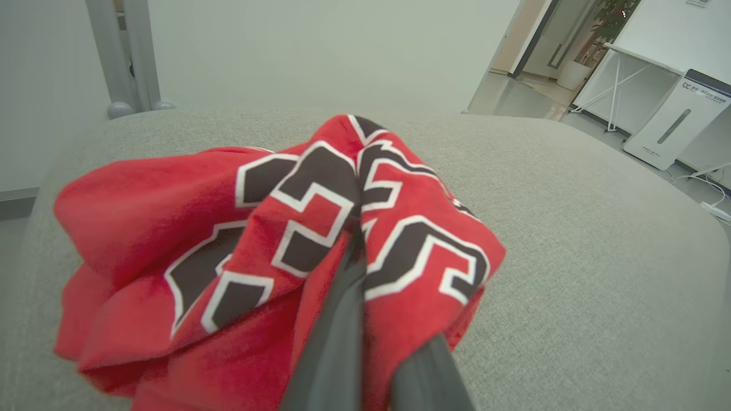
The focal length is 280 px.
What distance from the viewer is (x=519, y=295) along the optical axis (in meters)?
0.20

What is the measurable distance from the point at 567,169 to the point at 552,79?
15.080 feet

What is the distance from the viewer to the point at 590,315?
213 mm

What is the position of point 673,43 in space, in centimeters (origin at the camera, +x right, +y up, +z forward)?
(266.4, 140.7, 223.9)

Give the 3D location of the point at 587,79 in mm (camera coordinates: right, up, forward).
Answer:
(2299, 1299, 2804)

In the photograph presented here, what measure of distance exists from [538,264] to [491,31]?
85.5 cm

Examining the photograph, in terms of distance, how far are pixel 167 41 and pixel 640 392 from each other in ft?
2.34

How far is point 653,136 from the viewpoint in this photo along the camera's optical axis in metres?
2.15

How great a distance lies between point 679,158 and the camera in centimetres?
236.0

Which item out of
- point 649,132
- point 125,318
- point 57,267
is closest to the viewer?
point 125,318

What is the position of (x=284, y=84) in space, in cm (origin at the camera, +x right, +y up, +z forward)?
(-17.7, 26.5, 61.0)

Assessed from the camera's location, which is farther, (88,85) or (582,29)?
(582,29)

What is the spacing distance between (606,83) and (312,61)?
338.0cm

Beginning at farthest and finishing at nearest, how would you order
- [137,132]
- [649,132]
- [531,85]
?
1. [531,85]
2. [649,132]
3. [137,132]

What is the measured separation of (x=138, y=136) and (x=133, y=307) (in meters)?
0.22

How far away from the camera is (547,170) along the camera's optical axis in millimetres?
405

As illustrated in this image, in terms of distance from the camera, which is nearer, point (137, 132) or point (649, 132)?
point (137, 132)

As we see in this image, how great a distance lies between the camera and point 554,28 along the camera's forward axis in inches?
129.45

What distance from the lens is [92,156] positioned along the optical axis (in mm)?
225

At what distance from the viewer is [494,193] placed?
30.6 centimetres

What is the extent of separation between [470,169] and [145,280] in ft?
1.04

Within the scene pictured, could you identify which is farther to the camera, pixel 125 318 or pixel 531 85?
pixel 531 85

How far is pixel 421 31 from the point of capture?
0.70 meters
